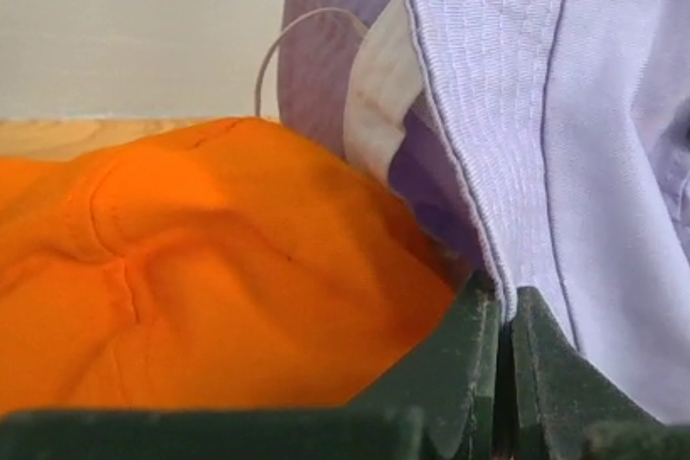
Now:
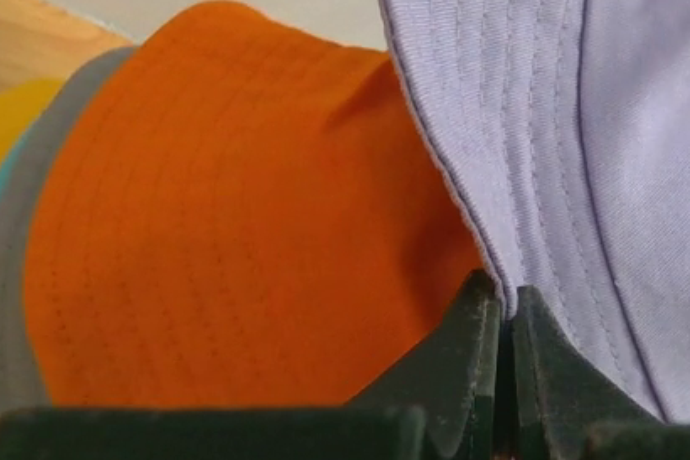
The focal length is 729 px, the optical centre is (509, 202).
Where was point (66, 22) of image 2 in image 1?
[59, 130]
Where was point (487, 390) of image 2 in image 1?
on the gripper
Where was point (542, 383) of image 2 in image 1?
on the gripper
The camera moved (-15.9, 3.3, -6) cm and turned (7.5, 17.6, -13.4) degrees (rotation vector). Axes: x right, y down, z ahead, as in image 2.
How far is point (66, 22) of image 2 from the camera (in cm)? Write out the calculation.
Same point in image 1: (59, 130)
Lens distortion: small
Without the rotation = (59, 130) rotated by (-7.5, -17.6, 13.4) degrees = (-293, 57)
Shift in x = -293 - 66 = -359 px
Pixels from centre = -293 - 509 = -802 px
Depth = (focal length × move right - pixels from centre × move ahead) / shift = (729 × (-15.9) - (-802) × (-6)) / (-359) = (-11591.1 - 4812) / (-359) = -16403.1 / (-359) = 45.7 cm
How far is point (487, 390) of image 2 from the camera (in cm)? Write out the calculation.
Same point in image 1: it moves with the camera, so can't triangulate
Estimated depth ≈ 8.9 cm
